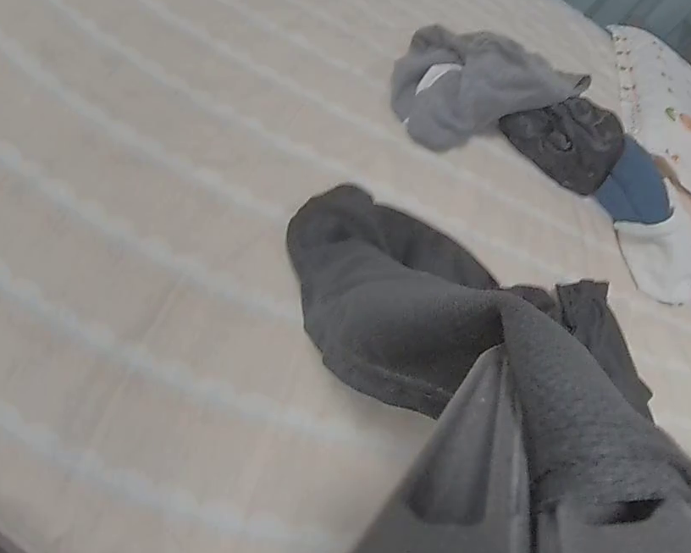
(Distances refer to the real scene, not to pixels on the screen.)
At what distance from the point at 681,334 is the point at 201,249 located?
22.99 inches

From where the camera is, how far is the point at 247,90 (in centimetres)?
43.9

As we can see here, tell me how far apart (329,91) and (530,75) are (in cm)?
24.9

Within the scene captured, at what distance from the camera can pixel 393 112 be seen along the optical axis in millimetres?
504

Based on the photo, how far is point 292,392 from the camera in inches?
13.42

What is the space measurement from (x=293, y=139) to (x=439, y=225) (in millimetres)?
171

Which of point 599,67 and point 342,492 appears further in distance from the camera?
point 599,67

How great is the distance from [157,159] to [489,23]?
67.3 cm

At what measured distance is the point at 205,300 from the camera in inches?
13.69

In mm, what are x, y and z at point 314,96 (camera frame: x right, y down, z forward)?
(-42, -189, 468)

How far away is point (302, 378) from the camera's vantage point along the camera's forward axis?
0.348m

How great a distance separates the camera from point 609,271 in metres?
0.514

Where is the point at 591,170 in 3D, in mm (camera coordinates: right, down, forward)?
(335, -135, 534)

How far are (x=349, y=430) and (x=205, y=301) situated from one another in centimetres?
13.7

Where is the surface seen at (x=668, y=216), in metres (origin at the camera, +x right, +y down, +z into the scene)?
(0.423, -0.057, 0.481)

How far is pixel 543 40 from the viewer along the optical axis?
78.9 centimetres

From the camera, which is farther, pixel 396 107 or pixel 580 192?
pixel 580 192

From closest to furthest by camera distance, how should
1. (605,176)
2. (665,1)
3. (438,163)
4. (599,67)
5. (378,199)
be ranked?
(378,199) → (438,163) → (605,176) → (599,67) → (665,1)

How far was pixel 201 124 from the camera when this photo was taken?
404 mm

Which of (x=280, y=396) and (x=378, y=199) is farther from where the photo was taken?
(x=378, y=199)

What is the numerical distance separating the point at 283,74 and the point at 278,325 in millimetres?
273

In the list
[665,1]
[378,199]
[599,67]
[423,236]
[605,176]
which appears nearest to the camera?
[423,236]

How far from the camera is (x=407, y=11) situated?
0.622 metres
